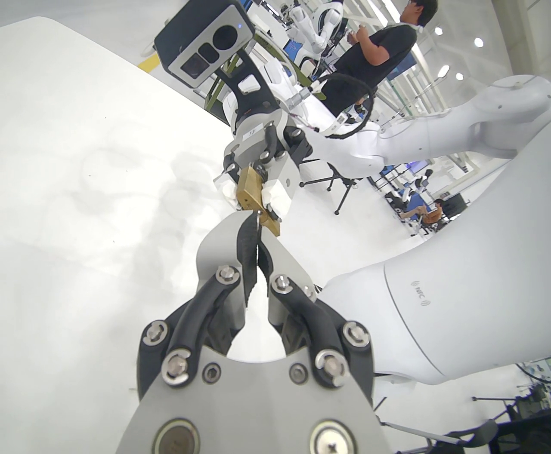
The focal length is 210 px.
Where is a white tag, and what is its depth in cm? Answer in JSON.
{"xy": [251, 133], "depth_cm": 19.3}
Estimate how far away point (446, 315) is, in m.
0.270
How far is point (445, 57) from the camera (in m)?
3.961
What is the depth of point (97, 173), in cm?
27.0
